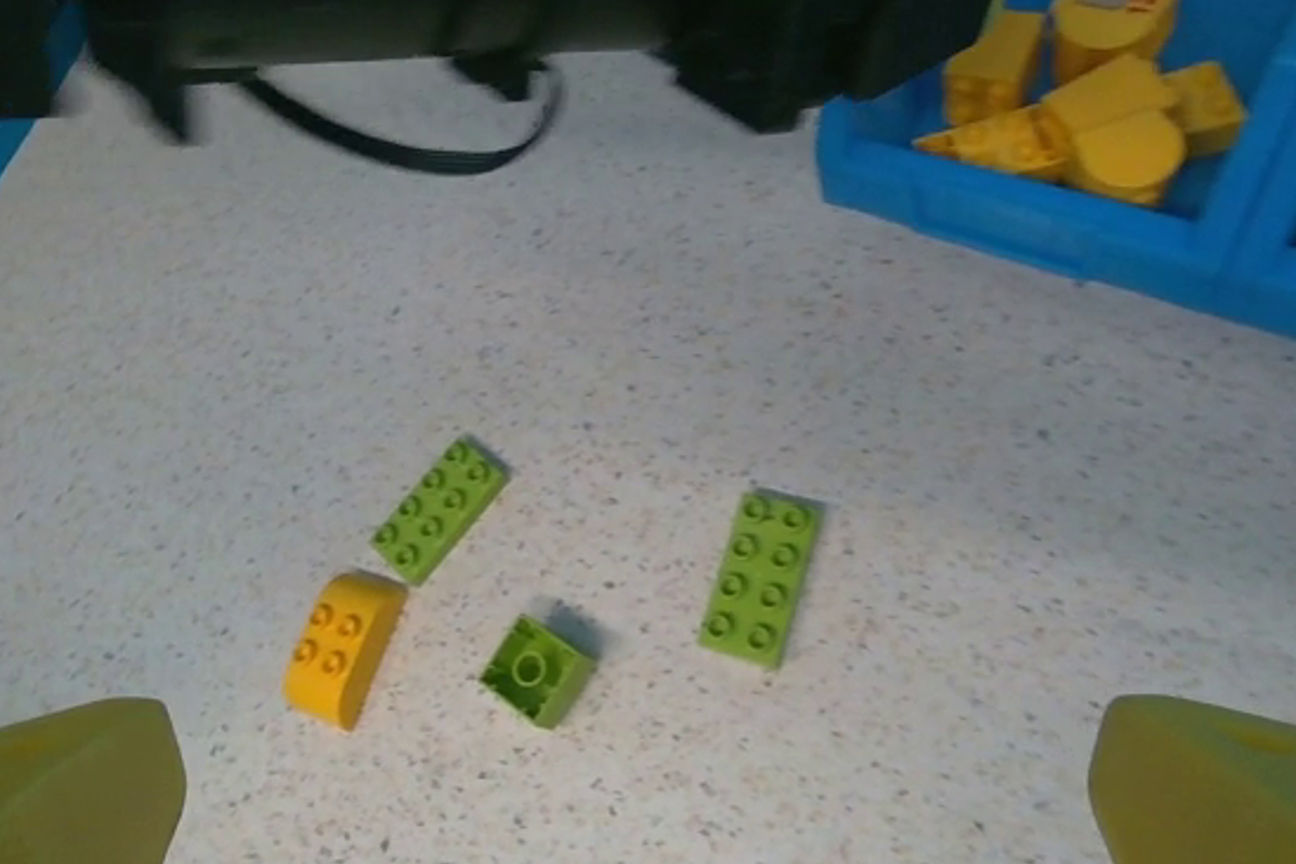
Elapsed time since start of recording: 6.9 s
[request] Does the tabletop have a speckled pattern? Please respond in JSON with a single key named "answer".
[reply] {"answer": "yes"}
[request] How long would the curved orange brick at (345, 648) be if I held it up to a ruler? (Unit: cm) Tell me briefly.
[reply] That's around 6.3 centimetres.
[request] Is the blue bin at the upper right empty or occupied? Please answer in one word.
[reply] Occupied
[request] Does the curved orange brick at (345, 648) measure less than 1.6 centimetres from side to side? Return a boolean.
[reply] false
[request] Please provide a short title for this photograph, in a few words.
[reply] Toy Bricks on a Speckled Surface
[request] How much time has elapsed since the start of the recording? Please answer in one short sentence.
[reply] The elapsed time is 6.9 seconds.
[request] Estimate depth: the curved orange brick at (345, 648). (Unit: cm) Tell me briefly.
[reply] Approximately 39.2 centimetres.
